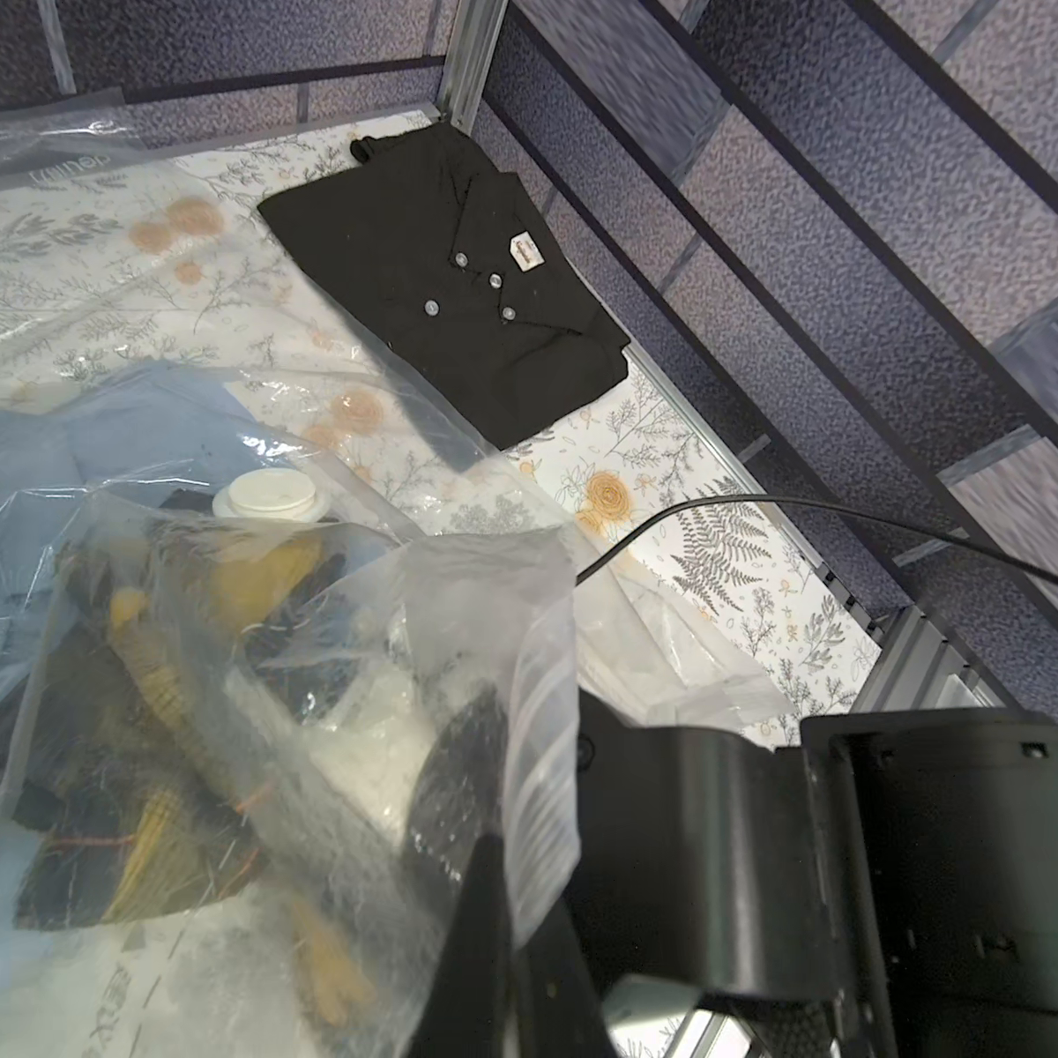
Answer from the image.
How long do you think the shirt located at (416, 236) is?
31.1cm

